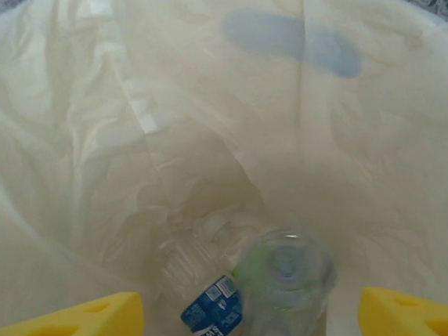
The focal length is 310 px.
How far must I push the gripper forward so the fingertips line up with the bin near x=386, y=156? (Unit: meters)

The bin near x=386, y=156 is 0.103 meters ahead.

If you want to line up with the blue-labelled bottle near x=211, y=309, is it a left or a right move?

Left!

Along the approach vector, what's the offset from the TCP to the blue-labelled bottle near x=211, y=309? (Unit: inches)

Approx. 6.1 inches.

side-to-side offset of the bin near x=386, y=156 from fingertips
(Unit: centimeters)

8.3 centimeters right.

